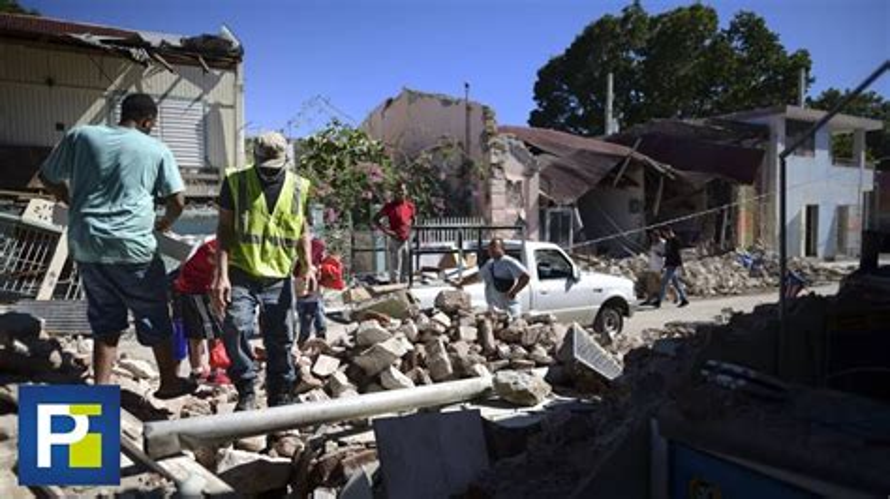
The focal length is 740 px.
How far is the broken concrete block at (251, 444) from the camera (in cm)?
416.8
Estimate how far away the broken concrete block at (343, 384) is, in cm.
533.4
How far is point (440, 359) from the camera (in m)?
5.754
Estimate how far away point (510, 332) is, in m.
6.873
